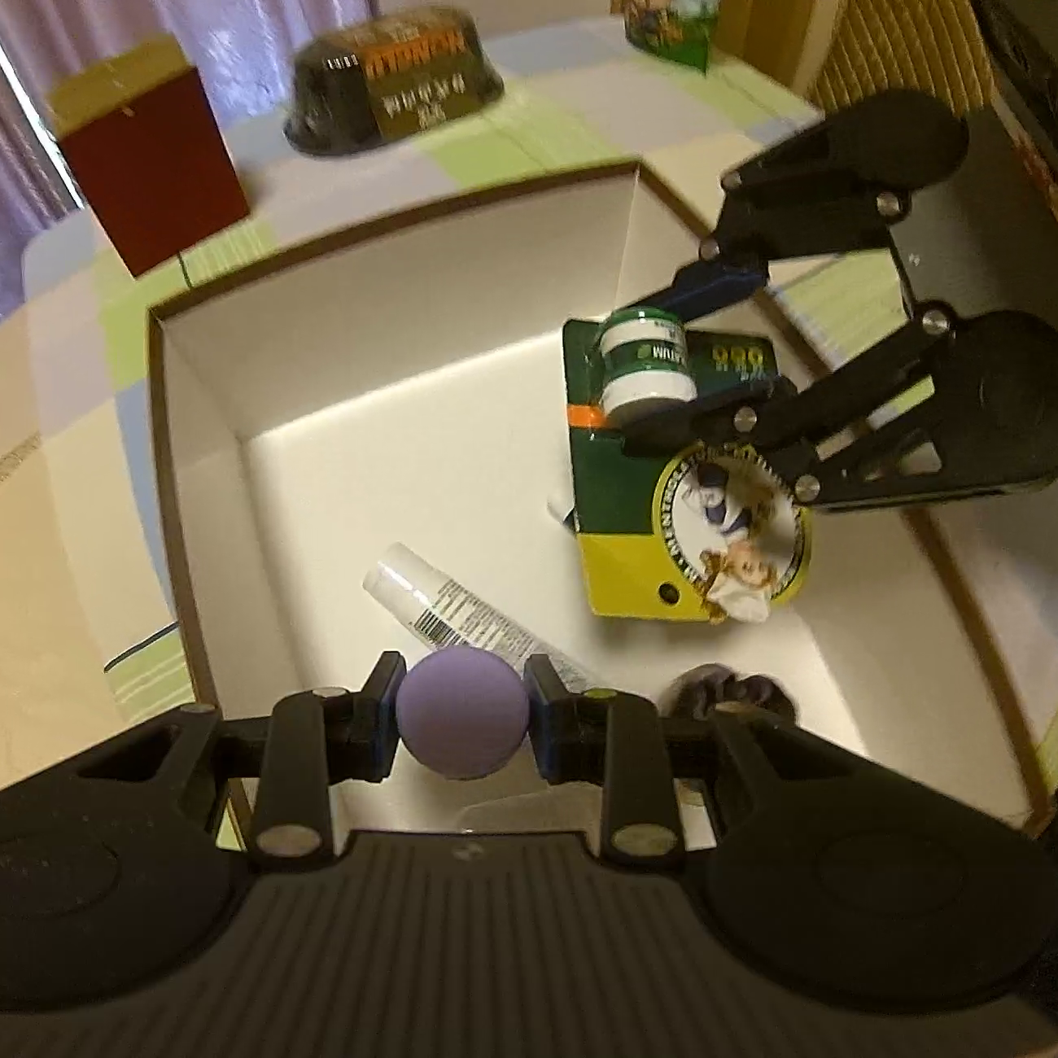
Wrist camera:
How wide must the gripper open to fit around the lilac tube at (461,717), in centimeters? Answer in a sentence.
To fit around the lilac tube at (461,717), the fingers should spread 2.7 cm.
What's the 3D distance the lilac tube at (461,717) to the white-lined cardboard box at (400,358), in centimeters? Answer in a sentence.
As the crow flies, the lilac tube at (461,717) to the white-lined cardboard box at (400,358) is 24.2 cm.
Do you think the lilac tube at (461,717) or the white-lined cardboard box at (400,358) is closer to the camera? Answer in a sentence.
The nearer to the camera, of the lilac tube at (461,717) and the white-lined cardboard box at (400,358), is the lilac tube.
